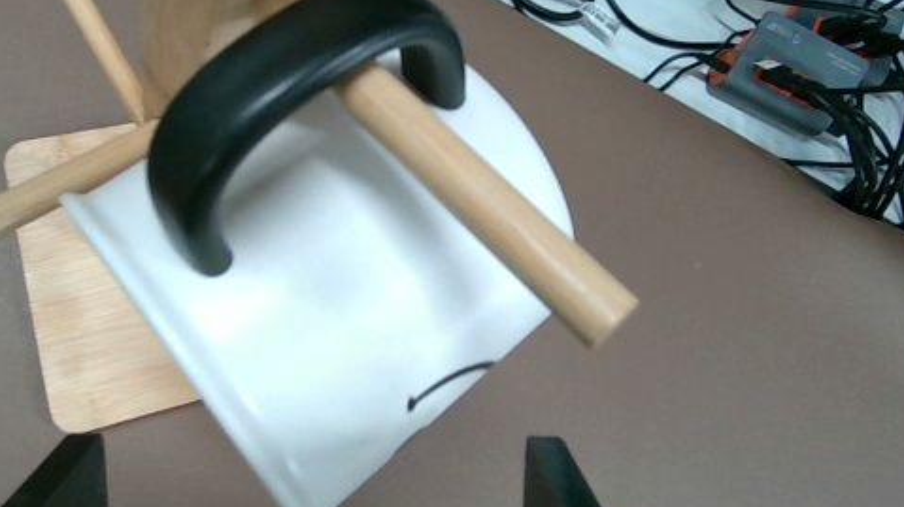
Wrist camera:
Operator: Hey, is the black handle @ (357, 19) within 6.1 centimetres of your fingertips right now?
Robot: Nope
